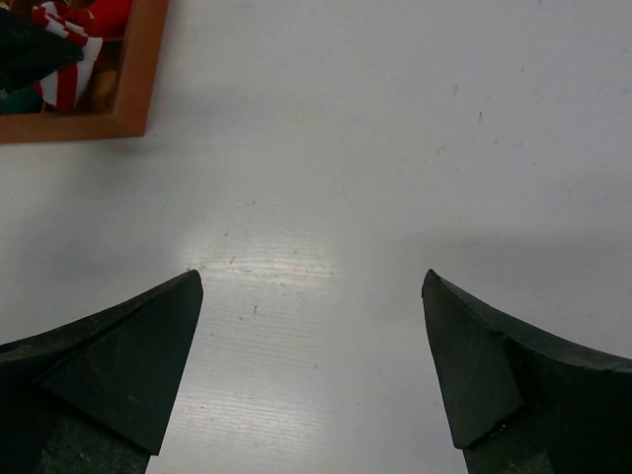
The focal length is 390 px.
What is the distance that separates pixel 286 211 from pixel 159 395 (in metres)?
0.266

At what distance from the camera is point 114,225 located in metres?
0.405

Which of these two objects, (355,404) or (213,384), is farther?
(213,384)

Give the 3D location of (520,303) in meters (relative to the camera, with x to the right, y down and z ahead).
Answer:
(0.158, 0.055, 0.309)

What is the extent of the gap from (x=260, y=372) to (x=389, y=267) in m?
0.146

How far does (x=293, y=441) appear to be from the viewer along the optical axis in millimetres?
319

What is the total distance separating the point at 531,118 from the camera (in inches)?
13.52

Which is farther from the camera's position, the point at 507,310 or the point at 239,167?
the point at 239,167

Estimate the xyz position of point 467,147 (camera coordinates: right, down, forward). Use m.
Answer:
(0.129, -0.079, 0.349)

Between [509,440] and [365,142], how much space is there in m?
0.319

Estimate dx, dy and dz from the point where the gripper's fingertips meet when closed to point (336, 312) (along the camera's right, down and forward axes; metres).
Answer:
(0.016, 0.049, 0.188)

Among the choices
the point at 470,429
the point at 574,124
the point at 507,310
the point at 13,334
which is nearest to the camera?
the point at 470,429

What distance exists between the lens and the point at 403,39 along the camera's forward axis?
0.389 metres

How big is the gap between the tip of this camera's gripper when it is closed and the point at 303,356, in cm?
20.4

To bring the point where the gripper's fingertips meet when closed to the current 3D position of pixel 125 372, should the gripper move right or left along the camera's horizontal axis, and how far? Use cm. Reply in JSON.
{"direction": "left", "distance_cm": 4.3}

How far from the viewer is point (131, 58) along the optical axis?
1.326 feet

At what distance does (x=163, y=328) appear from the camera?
0.378 ft

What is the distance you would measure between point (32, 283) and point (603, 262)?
544 mm

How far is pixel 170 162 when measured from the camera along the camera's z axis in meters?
0.410

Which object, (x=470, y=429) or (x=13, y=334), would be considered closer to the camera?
(x=470, y=429)

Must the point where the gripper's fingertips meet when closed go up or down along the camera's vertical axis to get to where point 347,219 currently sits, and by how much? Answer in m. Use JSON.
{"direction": "up", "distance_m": 0.033}

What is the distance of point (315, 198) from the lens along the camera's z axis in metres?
0.366

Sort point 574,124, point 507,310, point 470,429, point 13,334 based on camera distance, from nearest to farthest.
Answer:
point 470,429, point 507,310, point 574,124, point 13,334

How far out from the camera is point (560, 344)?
8.1 centimetres

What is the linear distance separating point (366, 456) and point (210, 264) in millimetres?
216

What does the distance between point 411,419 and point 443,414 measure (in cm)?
2.6

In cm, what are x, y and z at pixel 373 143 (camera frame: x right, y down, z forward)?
(4.7, -8.7, 36.8)
